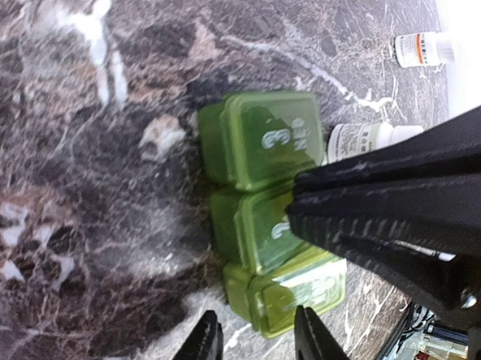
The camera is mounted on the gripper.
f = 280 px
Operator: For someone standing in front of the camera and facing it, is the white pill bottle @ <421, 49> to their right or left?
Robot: left
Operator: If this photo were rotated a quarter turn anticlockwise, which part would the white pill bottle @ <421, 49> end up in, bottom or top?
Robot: top
